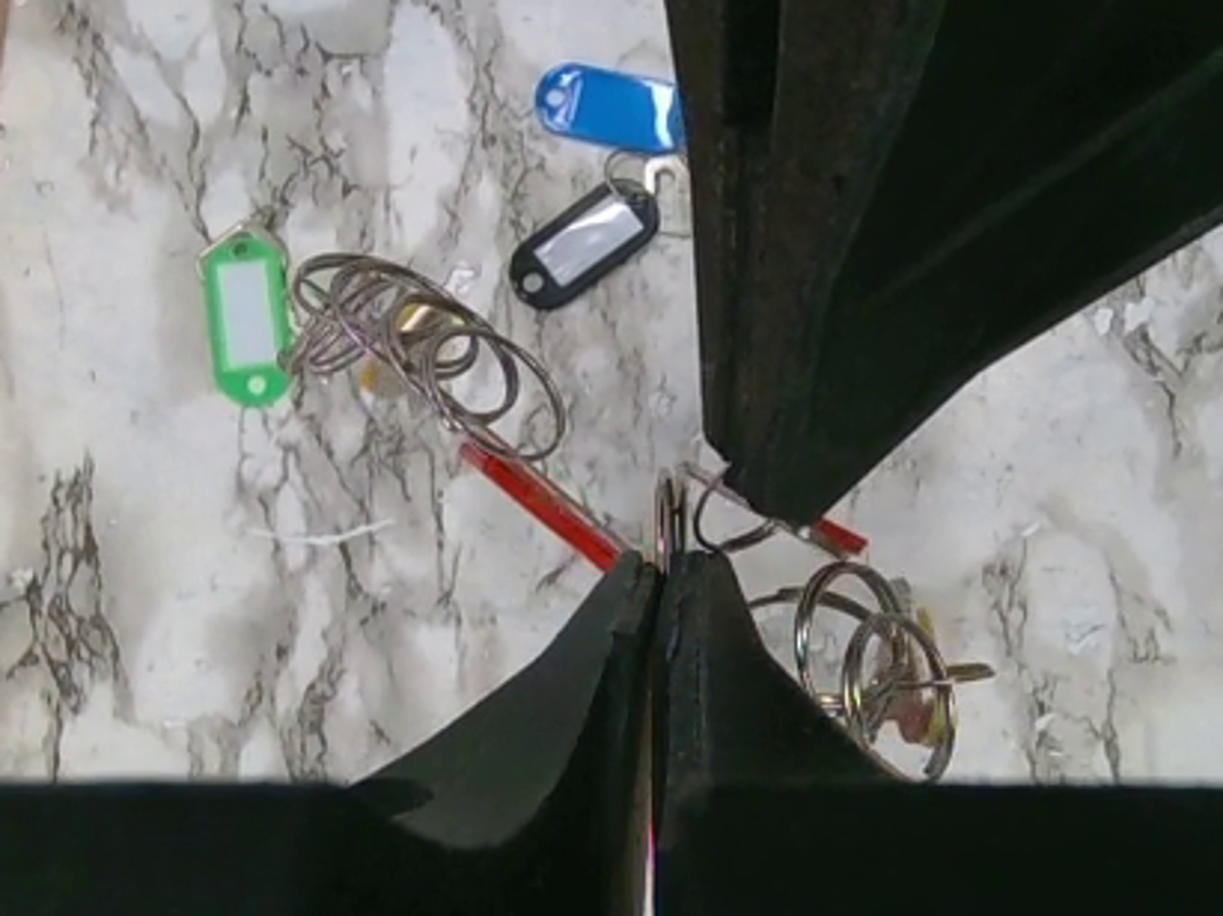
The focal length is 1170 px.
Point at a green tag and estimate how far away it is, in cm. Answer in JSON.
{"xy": [242, 272], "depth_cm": 33.4}
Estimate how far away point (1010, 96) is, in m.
0.105
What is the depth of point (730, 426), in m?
0.132
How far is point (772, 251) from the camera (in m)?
0.109
